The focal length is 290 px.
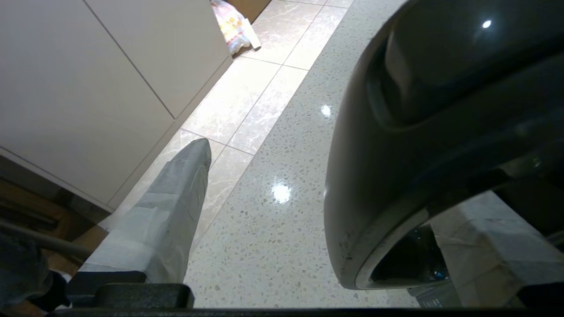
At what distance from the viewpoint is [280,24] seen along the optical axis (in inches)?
73.05

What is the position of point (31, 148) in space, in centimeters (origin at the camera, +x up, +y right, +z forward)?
(4.7, -83.4, 96.0)

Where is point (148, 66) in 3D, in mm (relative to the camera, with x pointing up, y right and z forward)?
(415, -572, 1237)

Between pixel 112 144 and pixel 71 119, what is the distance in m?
0.191

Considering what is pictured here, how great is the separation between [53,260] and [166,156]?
0.627 metres

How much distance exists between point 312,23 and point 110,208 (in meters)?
1.536

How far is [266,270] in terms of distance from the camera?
24.2cm

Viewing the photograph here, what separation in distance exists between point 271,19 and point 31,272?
1805 mm

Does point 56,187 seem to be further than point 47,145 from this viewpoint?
Yes

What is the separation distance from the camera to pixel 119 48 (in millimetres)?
1110

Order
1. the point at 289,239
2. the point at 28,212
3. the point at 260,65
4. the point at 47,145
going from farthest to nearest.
the point at 260,65
the point at 28,212
the point at 47,145
the point at 289,239

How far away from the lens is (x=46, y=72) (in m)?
0.927

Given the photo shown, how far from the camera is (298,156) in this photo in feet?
0.959

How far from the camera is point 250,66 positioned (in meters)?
1.689

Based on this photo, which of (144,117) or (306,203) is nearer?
(306,203)

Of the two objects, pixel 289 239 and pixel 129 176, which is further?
pixel 129 176

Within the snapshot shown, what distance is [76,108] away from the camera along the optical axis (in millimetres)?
1040

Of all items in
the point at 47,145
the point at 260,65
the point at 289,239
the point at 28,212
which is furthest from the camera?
the point at 260,65

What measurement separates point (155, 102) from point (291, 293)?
1305 mm

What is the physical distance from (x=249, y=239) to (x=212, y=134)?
1.237 metres

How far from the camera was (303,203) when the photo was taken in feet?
0.873

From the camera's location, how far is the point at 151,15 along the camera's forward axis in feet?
3.871

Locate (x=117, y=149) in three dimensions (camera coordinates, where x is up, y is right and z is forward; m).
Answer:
(0.057, -0.700, 1.233)
